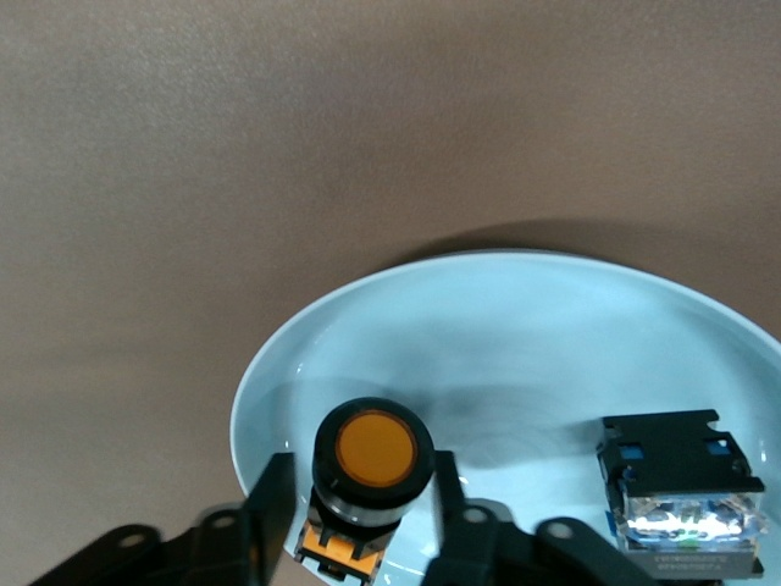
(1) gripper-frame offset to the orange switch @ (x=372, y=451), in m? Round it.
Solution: 0.00 m to the right / 0.02 m up / 0.03 m back
